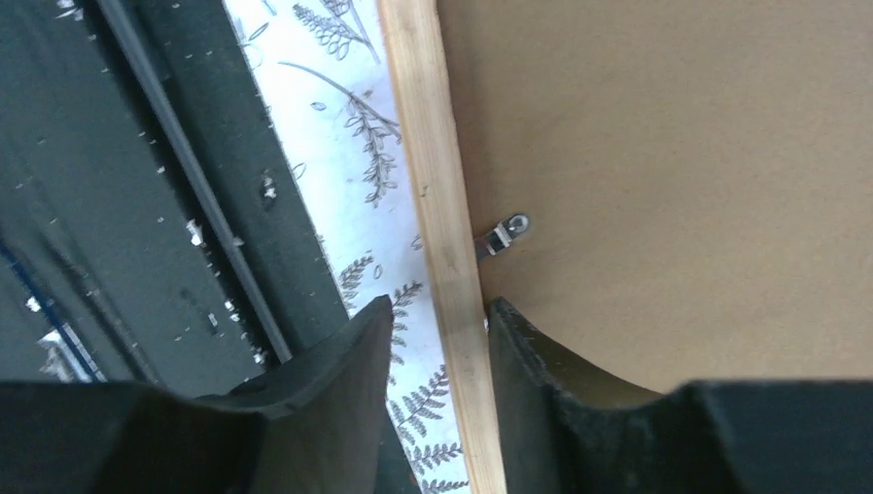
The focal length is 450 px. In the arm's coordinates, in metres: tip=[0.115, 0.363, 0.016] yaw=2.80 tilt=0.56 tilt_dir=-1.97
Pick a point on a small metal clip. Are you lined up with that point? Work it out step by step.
Small metal clip: at (495, 241)
Going straight down, the gripper lands at: (438, 305)
Offset right in the picture ≈ 0.020 m
Offset up in the picture ≈ 0.020 m
Picture right, in the arm's axes = (cos(yaw), sin(yaw)) = (cos(2.80), sin(2.80)) = (-0.942, 0.335)
Picture up, in the arm's axes = (-sin(yaw), cos(yaw)) = (-0.335, -0.942)
Move = offset right × picture right + offset up × picture up = 0.020 × (-0.942, 0.335) + 0.020 × (-0.335, -0.942) = (-0.026, -0.012) m
Target = tip + move = (0.115, 0.363) + (-0.026, -0.012) = (0.089, 0.351) m
Distance to move = √((-0.026)² + (-0.012)²) = 0.029 m
Lined up (within 0.02 m)? 0.029 ≥ 0.02, so no
